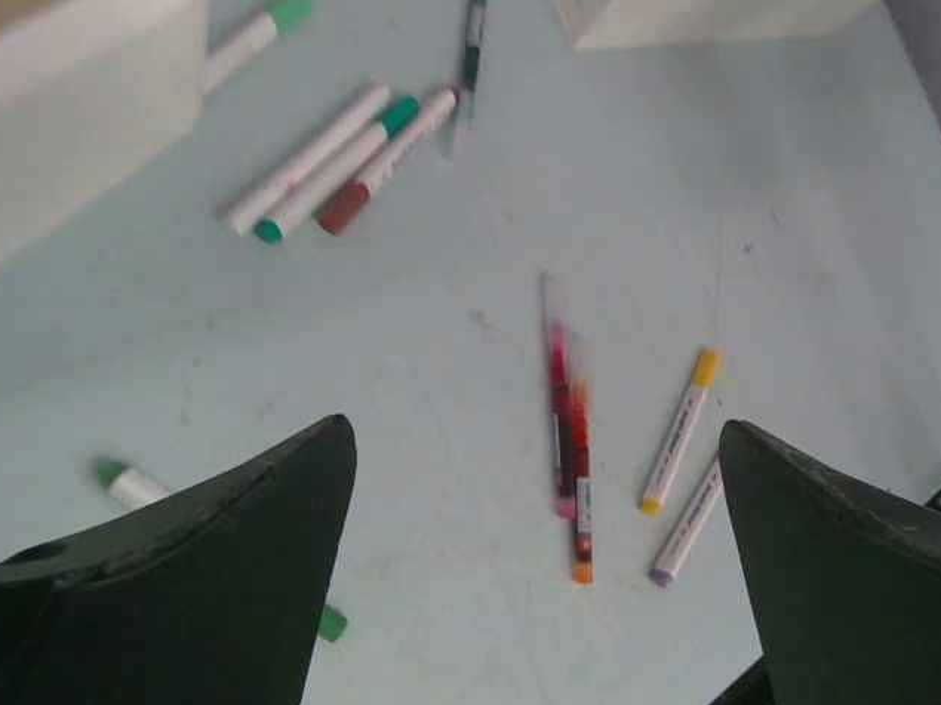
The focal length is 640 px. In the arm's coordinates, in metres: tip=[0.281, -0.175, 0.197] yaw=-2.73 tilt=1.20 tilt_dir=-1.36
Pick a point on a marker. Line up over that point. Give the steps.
Marker: pixel (709, 363)
Going straight down, the gripper lands at: (356, 486)
Error right in the image ≈ 0.227 m
Error up in the image ≈ 0.088 m
Image right, in the arm's axes = (cos(yaw), sin(yaw)) = (cos(-2.73), sin(-2.73)) = (-0.916, -0.400)
Image up, in the arm's axes = (-sin(yaw), cos(yaw)) = (0.400, -0.916)
Move = error right × image right + error up × image up = 0.227 × (-0.916, -0.400) + 0.088 × (0.400, -0.916) = (-0.173, -0.171) m
Goal = tip + move = (0.281, -0.175) + (-0.173, -0.171) = (0.108, -0.346) m
Length of the move = √((-0.173)² + (-0.171)²) = 0.243 m
Lined up before the move (within 0.02 m)? 0.243 ≥ 0.02, so no
